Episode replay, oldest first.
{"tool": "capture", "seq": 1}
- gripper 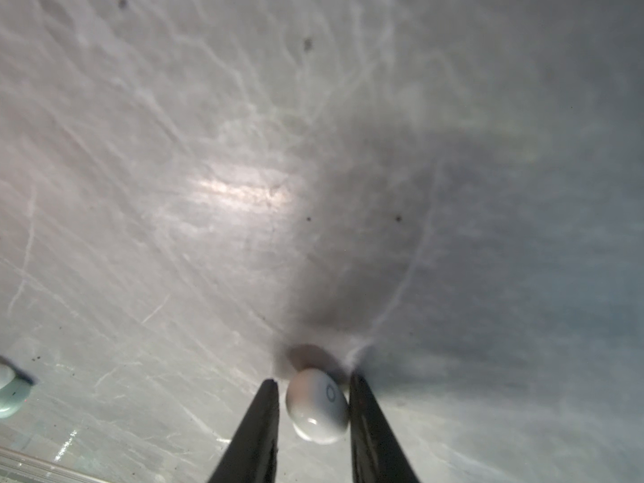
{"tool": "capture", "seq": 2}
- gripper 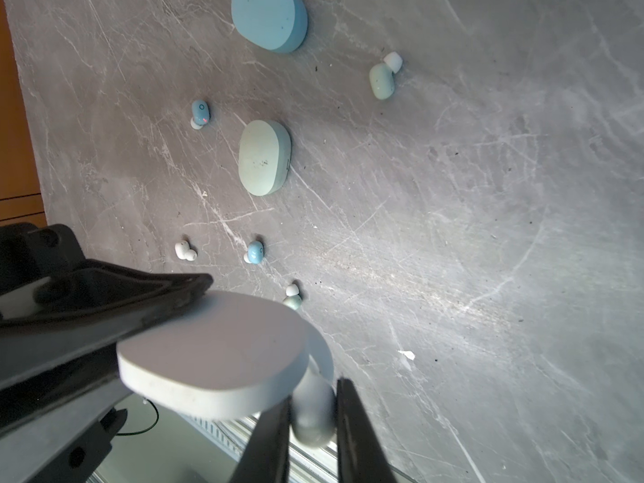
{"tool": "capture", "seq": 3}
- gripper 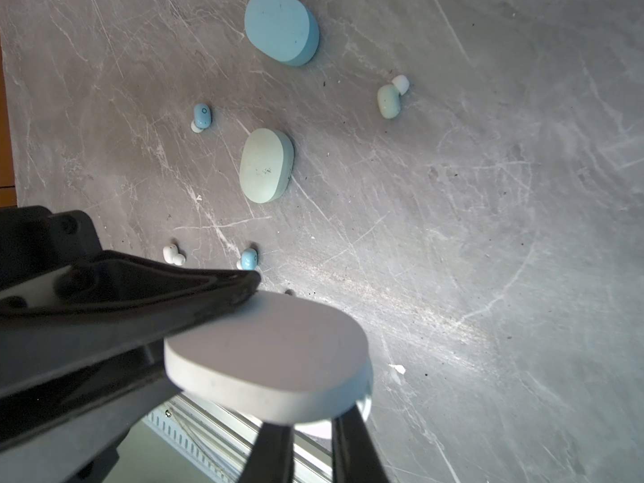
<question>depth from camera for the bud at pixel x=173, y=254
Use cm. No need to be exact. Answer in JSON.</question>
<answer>{"value_cm": 34}</answer>
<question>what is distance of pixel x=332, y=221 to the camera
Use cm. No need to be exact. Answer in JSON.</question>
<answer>{"value_cm": 26}</answer>
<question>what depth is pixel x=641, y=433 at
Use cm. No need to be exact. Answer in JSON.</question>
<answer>{"value_cm": 21}</answer>
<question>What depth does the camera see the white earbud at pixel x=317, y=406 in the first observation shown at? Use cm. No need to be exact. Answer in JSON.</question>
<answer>{"value_cm": 9}</answer>
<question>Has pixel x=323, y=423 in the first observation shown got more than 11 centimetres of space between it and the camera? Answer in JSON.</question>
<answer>{"value": false}</answer>
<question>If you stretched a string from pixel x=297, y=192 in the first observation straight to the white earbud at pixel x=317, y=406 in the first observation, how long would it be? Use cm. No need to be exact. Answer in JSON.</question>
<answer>{"value_cm": 6}</answer>
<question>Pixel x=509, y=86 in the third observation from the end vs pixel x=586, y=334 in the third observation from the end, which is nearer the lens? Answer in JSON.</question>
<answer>{"value": "pixel x=509, y=86 in the third observation from the end"}</answer>
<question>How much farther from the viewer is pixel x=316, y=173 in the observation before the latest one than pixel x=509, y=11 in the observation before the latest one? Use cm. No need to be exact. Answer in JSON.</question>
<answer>{"value_cm": 9}</answer>
